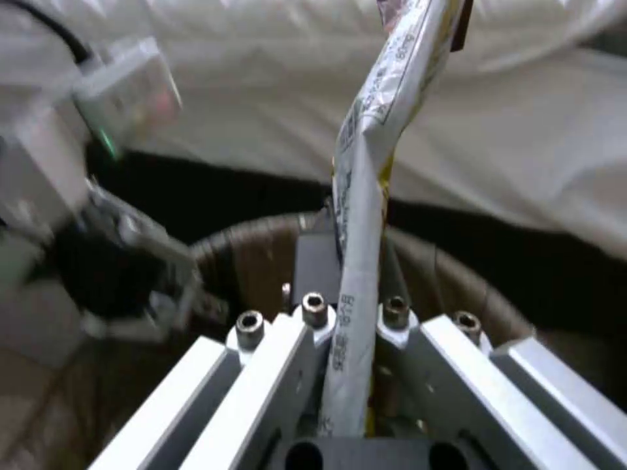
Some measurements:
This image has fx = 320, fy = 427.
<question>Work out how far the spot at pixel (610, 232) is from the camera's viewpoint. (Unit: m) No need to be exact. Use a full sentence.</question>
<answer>The depth of the spot at pixel (610, 232) is 0.45 m.</answer>
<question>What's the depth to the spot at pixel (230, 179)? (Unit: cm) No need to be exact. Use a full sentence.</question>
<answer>From the viewpoint of this photo, the spot at pixel (230, 179) is 43 cm away.</answer>
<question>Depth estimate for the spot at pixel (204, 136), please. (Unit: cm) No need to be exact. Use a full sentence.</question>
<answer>From the viewpoint of this photo, the spot at pixel (204, 136) is 39 cm away.</answer>
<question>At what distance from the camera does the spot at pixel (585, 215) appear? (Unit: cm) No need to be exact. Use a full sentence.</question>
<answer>Measured from the camera, the spot at pixel (585, 215) is 44 cm away.</answer>
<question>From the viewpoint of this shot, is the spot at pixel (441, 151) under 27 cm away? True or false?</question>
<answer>false</answer>
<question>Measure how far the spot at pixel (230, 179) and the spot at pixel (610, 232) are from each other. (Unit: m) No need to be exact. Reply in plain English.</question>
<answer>Straight-line distance, the spot at pixel (230, 179) to the spot at pixel (610, 232): 0.54 m.</answer>
